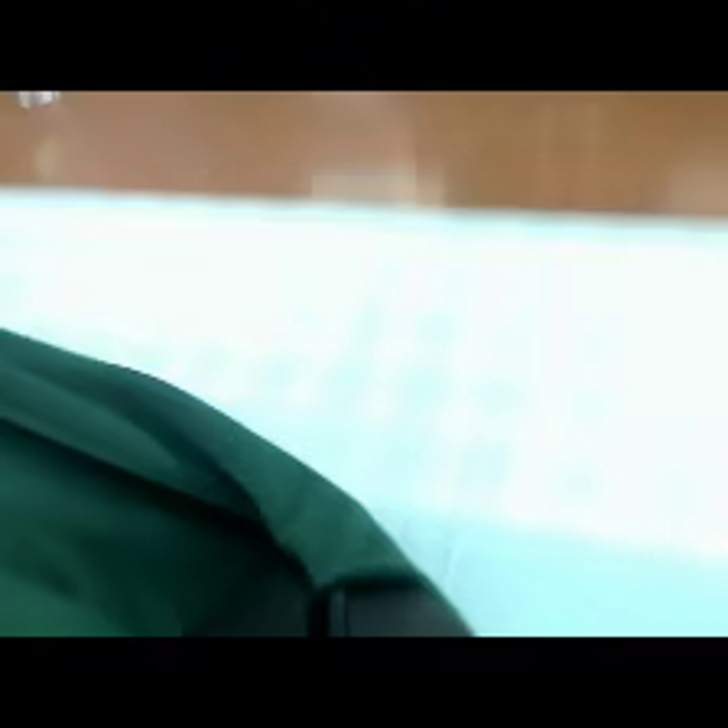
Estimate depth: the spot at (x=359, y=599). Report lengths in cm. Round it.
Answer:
15 centimeters
